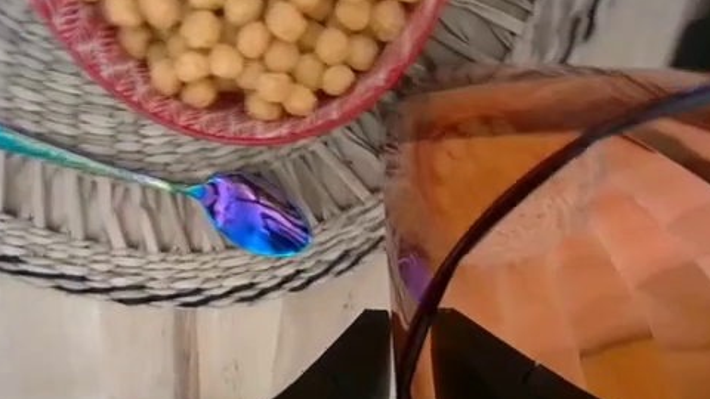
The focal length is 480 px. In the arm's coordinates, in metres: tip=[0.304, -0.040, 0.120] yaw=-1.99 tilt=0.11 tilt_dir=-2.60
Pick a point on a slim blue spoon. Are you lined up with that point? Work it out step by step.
Slim blue spoon: at (253, 215)
Going straight down, the gripper lands at: (369, 169)
Gap right in the picture ≈ -0.052 m
Gap up in the picture ≈ -0.013 m
Picture right, in the arm's axes = (cos(yaw), sin(yaw)) = (cos(-1.99), sin(-1.99)) = (-0.407, -0.913)
Picture up, in the arm's axes = (-sin(yaw), cos(yaw)) = (0.913, -0.407)
Move = gap right × picture right + gap up × picture up = -0.052 × (-0.407, -0.913) + (-0.013) × (0.913, -0.407) = (0.009, 0.053) m
Target = tip + move = (0.304, -0.040) + (0.009, 0.053) = (0.313, 0.013) m
Length of the move = √(0.009² + 0.053²) = 0.054 m
Lined up (within 0.02 m)? 0.054 ≥ 0.02, so no
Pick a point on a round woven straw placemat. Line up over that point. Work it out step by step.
Round woven straw placemat: at (99, 237)
Going straight down, the gripper lands at: (369, 169)
Gap right in the picture ≈ -0.125 m
Gap up in the picture ≈ -0.027 m
Picture right, in the arm's axes = (cos(yaw), sin(yaw)) = (cos(-1.99), sin(-1.99)) = (-0.407, -0.913)
Picture up, in the arm's axes = (-sin(yaw), cos(yaw)) = (0.913, -0.407)
Move = gap right × picture right + gap up × picture up = -0.125 × (-0.407, -0.913) + (-0.027) × (0.913, -0.407) = (0.026, 0.125) m
Target = tip + move = (0.304, -0.040) + (0.026, 0.125) = (0.330, 0.085) m
Length of the move = √(0.026² + 0.125²) = 0.128 m
Already lined up (within 0.02 m)? 0.128 ≥ 0.02, so no
